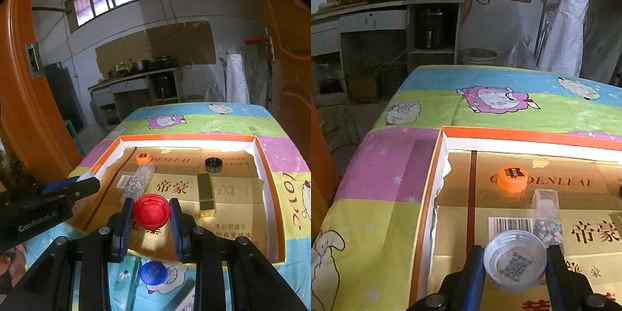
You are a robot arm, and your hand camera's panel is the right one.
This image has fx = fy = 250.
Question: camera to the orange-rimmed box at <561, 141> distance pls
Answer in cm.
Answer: 27.3

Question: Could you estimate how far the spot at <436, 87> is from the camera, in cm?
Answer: 44.7

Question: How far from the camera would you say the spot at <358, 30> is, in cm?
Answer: 143.6

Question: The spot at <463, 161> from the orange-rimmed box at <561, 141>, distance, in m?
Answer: 0.112

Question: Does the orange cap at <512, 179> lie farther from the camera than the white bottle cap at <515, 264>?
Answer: yep

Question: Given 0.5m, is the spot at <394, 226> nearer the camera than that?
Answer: yep

